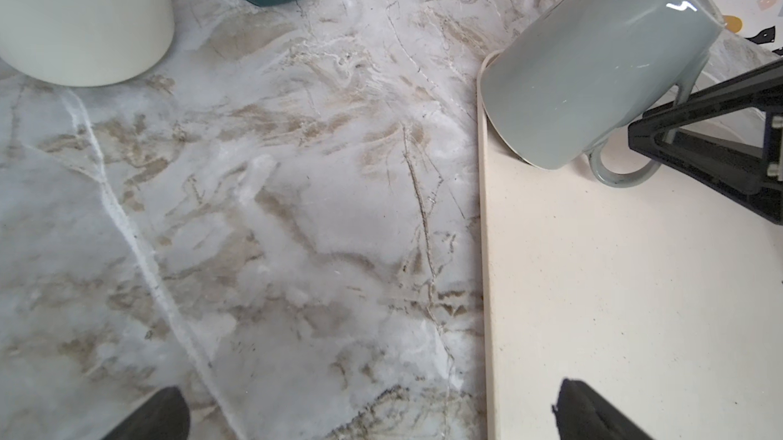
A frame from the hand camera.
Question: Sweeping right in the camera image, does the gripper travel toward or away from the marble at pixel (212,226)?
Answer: Away from

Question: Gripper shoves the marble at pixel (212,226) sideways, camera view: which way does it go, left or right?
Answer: Left

